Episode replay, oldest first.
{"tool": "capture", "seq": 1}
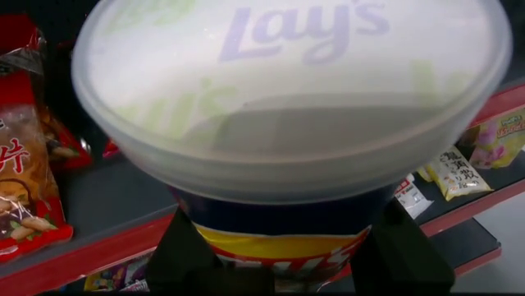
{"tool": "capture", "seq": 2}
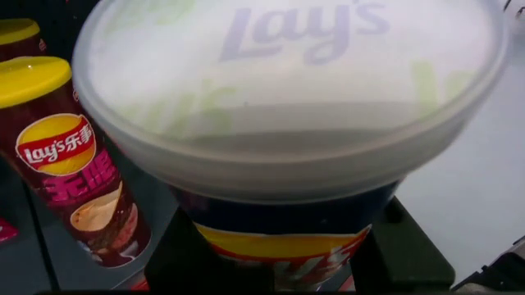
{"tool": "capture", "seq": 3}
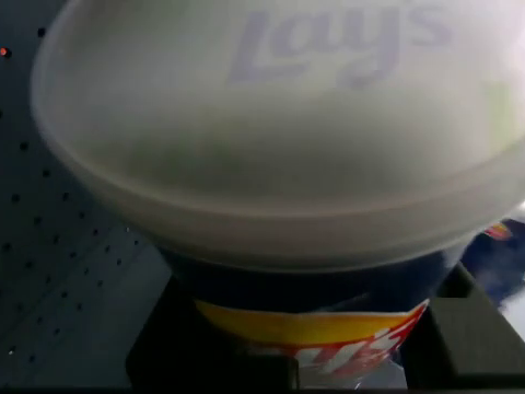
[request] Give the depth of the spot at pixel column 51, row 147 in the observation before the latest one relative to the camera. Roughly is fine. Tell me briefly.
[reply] Estimated at 17 cm.
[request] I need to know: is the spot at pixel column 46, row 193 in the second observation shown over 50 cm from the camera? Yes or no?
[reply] no
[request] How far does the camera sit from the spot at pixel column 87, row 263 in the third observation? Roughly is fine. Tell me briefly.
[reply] It's about 32 cm away.
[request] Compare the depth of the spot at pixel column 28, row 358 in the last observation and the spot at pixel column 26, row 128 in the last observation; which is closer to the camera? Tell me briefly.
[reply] The spot at pixel column 26, row 128 in the last observation is nearer.
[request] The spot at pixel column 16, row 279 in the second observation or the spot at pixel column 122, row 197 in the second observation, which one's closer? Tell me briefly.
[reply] I'd say the spot at pixel column 122, row 197 in the second observation.
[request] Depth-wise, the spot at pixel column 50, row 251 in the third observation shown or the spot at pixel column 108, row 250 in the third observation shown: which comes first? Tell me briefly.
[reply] Pretty sure it's the spot at pixel column 50, row 251 in the third observation shown.
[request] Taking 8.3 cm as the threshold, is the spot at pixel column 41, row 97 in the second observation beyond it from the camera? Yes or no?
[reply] yes
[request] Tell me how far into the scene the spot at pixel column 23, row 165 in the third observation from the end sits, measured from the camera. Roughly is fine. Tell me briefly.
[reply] About 37 cm from the camera.
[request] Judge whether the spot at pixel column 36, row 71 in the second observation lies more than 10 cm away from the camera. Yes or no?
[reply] yes
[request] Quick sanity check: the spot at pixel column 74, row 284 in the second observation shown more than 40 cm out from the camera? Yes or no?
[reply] no
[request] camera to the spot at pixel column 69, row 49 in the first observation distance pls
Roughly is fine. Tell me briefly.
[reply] It's roughly 46 cm from the lens.
